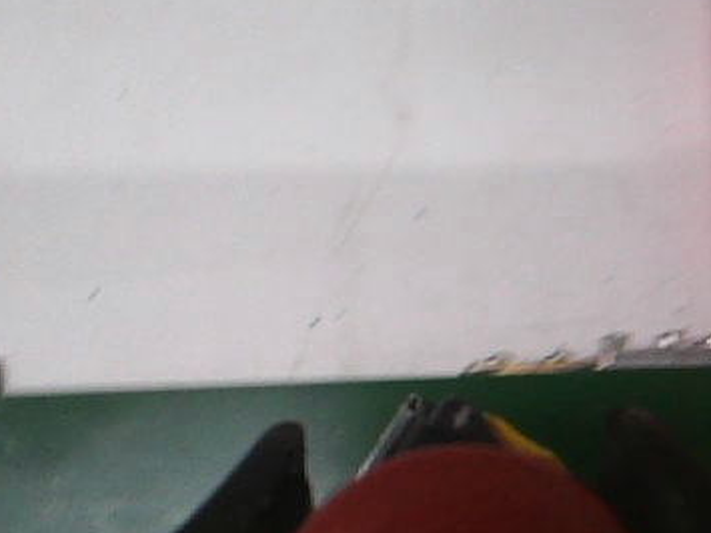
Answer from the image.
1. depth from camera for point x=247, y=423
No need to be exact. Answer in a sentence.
The depth is 24 centimetres.
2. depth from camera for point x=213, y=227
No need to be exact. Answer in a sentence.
The depth is 33 centimetres.
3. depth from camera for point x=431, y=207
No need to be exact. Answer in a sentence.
The depth is 32 centimetres.
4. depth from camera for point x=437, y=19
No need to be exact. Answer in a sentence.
The depth is 34 centimetres.
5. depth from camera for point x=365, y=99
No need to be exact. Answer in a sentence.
The depth is 33 centimetres.
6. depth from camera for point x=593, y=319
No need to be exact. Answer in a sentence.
The depth is 31 centimetres.
